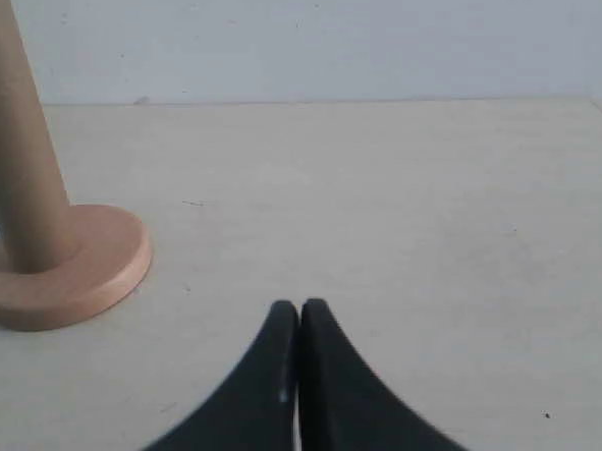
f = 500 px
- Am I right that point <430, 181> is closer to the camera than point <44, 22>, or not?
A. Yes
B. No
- A.
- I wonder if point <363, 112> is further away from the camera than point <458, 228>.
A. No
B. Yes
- B.
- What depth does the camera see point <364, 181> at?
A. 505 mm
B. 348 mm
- A.
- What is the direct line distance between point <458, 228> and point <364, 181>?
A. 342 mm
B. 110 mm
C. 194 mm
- B.
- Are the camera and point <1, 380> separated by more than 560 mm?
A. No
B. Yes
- A.
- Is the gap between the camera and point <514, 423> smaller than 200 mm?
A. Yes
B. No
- B.
